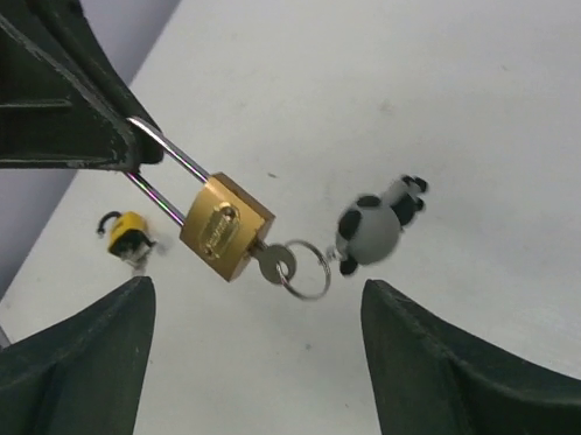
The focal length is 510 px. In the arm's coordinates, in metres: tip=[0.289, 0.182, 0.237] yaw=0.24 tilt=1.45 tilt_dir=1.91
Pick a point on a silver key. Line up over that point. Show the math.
Silver key: pixel (274, 260)
Spot straight below the gripper: (486, 415)
Gap right in the picture ≈ -0.004 m
Gap up in the picture ≈ 0.017 m
Picture right, in the arm's axes = (cos(yaw), sin(yaw)) = (cos(0.24), sin(0.24)) = (0.971, 0.238)
Picture up, in the arm's axes = (-sin(yaw), cos(yaw)) = (-0.238, 0.971)
Move = gap right * picture right + gap up * picture up = -0.004 * (0.971, 0.238) + 0.017 * (-0.238, 0.971) = (-0.008, 0.016) m
Goal = tip + move = (0.289, 0.182) + (-0.008, 0.016) = (0.281, 0.198) m
Length of the move = sqrt((-0.008)^2 + 0.016^2) = 0.018 m
Lined up to begin with (within 0.02 m)? 0.018 < 0.02, so yes
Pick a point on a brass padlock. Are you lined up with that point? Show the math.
Brass padlock: pixel (226, 229)
Spot straight below the gripper: (486, 415)
Gap right in the picture ≈ -0.015 m
Gap up in the picture ≈ 0.027 m
Picture right, in the arm's axes = (cos(yaw), sin(yaw)) = (cos(0.24), sin(0.24)) = (0.971, 0.238)
Picture up, in the arm's axes = (-sin(yaw), cos(yaw)) = (-0.238, 0.971)
Move = gap right * picture right + gap up * picture up = -0.015 * (0.971, 0.238) + 0.027 * (-0.238, 0.971) = (-0.021, 0.023) m
Goal = tip + move = (0.289, 0.182) + (-0.021, 0.023) = (0.268, 0.205) m
Length of the move = sqrt((-0.021)^2 + 0.023^2) = 0.031 m
Lined up (within 0.02 m)? 0.031 >= 0.02, so no
